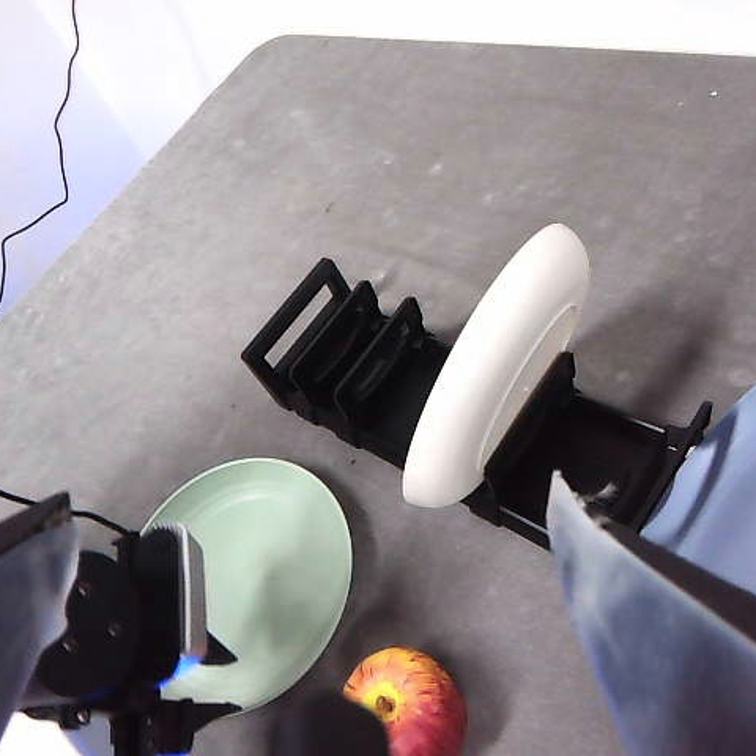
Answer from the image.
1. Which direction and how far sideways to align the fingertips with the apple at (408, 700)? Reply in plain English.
Relative to the jaws, the side-to-side position of the apple at (408, 700) is 5.2 cm right.
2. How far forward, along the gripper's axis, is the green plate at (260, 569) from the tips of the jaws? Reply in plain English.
For the fingertips to be even with the green plate at (260, 569), the arm must advance 35.3 cm.
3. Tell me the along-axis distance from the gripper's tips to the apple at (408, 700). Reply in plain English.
The along-axis distance from the fingertips to the apple at (408, 700) works out to 19.7 cm.
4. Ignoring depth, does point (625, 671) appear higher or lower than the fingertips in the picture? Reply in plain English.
In the picture, point (625, 671) appears lower than the fingertips.
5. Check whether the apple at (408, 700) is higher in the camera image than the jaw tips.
No.
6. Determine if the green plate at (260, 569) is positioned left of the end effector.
yes
